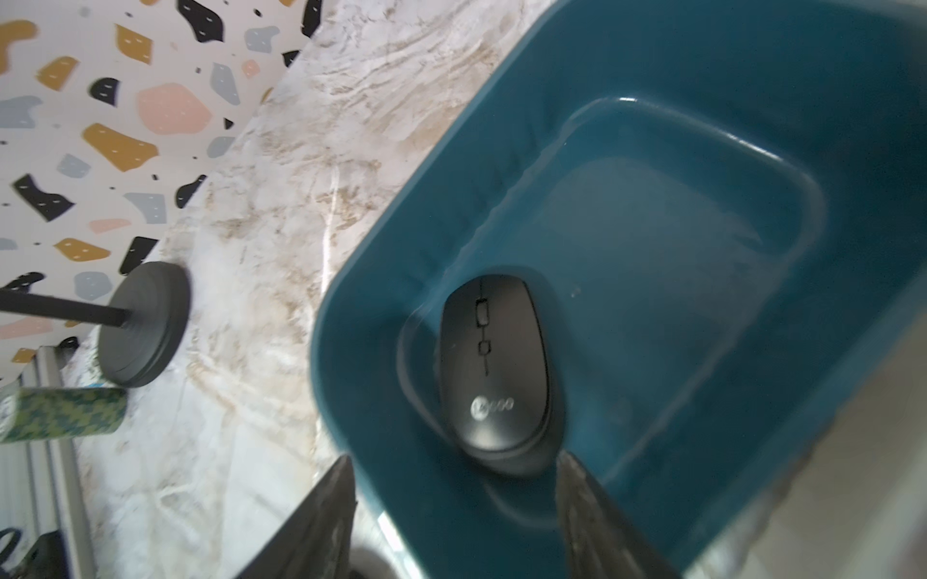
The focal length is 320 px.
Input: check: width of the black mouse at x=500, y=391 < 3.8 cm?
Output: No
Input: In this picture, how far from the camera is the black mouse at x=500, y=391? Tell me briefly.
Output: It's 15.2 cm away.
